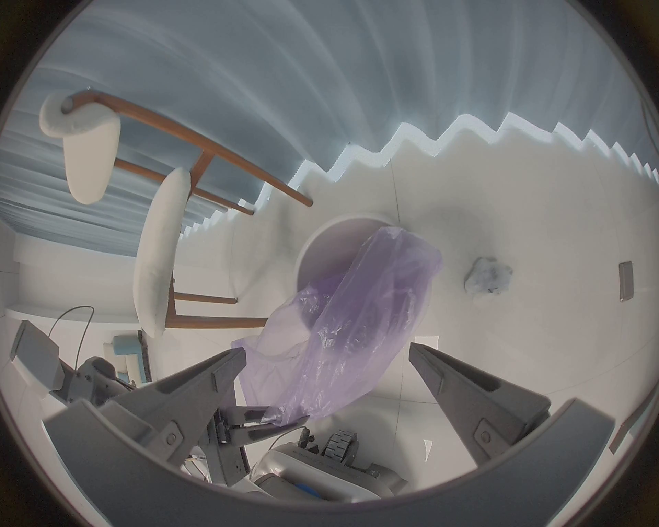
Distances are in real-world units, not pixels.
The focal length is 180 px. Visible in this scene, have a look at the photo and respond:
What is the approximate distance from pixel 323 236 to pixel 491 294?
382 millimetres

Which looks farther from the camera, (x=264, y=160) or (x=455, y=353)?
(x=264, y=160)

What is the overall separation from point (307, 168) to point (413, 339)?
697 millimetres

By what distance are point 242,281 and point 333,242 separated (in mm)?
606

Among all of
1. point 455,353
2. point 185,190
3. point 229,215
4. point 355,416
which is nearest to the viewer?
point 185,190

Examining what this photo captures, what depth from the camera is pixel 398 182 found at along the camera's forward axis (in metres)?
0.484

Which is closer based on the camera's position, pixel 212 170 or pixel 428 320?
pixel 428 320

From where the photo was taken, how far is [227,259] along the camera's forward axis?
86.3 cm

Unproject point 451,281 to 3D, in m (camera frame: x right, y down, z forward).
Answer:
(0.311, 0.042, 0.398)

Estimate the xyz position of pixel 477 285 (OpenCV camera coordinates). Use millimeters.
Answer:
(340, 48, 334)

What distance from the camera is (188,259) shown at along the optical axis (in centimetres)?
112.0

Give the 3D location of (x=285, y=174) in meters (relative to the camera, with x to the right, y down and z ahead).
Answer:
(-0.170, -0.349, 0.635)

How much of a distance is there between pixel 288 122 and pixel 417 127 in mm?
389

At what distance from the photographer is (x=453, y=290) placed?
391 mm

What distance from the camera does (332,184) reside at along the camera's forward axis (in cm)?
58.6

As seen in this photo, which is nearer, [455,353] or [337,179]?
[455,353]

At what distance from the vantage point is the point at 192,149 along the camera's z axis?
1.313ft

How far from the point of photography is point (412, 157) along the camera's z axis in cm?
47.2

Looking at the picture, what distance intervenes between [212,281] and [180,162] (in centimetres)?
67.2

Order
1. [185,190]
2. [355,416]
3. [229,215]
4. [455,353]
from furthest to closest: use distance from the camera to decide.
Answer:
[229,215] → [355,416] → [455,353] → [185,190]

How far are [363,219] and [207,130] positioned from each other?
0.501 meters

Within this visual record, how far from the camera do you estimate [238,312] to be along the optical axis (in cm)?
77.1

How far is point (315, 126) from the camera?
43.9 cm
